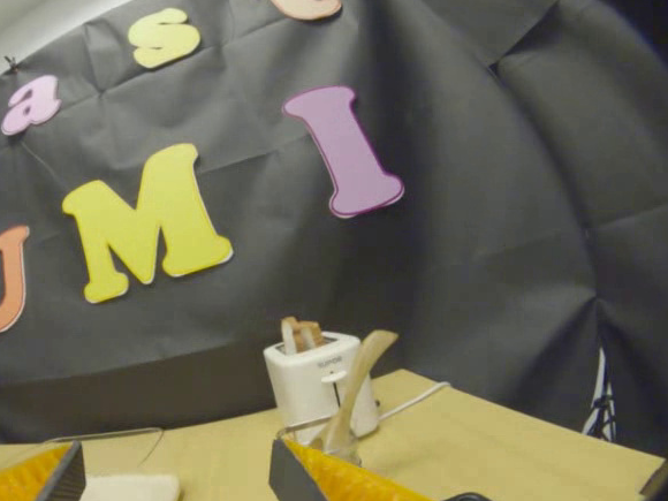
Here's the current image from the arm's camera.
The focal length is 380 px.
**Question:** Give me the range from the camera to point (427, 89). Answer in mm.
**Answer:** Maybe 807 millimetres.

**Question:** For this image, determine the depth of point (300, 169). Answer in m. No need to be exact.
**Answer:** Point (300, 169) sits about 0.74 metres away.

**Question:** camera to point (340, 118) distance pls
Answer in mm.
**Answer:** Close to 768 millimetres.

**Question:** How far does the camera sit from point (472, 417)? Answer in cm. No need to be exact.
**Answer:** It's about 45 centimetres away.

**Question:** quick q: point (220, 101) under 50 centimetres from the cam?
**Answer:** No

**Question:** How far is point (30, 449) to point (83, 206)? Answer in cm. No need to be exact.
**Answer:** Roughly 69 centimetres.

